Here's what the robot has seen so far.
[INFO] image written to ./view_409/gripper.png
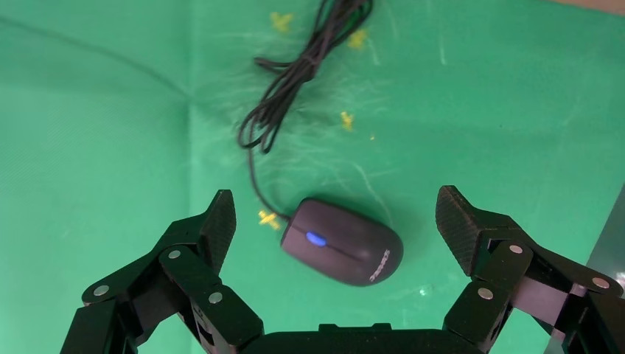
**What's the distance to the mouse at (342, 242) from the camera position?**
265 mm

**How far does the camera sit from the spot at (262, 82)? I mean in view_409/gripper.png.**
229 mm

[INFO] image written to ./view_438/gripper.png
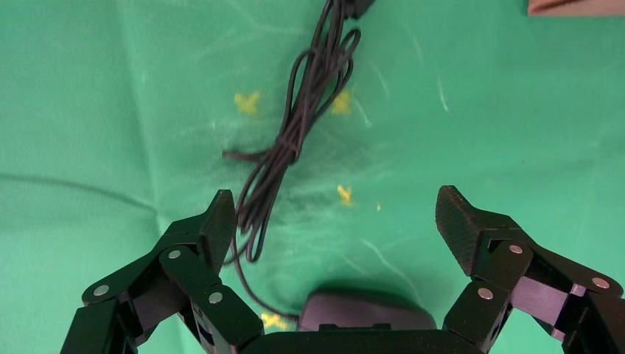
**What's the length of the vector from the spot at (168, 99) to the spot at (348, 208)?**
126 mm

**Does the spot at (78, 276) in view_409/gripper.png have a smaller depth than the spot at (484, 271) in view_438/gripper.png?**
No

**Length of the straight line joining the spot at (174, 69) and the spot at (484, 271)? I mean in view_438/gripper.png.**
166 mm

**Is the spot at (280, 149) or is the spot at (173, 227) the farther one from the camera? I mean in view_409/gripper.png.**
The spot at (280, 149)

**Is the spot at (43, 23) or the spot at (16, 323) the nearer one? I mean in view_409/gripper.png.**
The spot at (43, 23)

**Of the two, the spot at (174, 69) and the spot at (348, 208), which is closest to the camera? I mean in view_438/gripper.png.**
The spot at (174, 69)

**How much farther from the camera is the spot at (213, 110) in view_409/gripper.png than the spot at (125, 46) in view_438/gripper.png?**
68 mm

